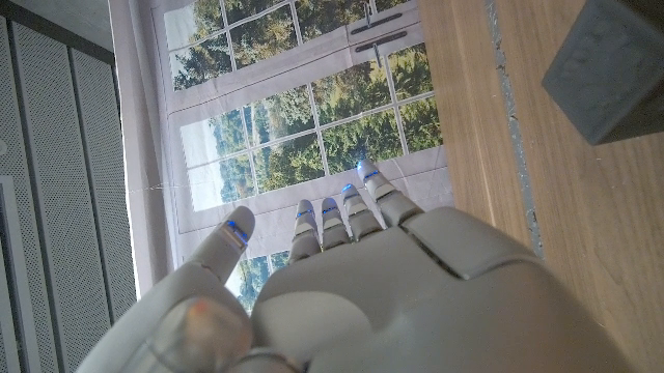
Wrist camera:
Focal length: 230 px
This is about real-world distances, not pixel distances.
distance from the spot at (107,224) to the spot at (348,147)	131 centimeters
the spot at (168,27) depth from viewpoint	70 centimeters
3D dist the spot at (137,48) to the spot at (50,20)	98 centimeters
the spot at (107,224) distance from lens	116 centimeters
the spot at (348,147)/the spot at (473,89) farther from lens	The spot at (348,147)
sensor-to-spot at (50,20) distance	115 centimeters
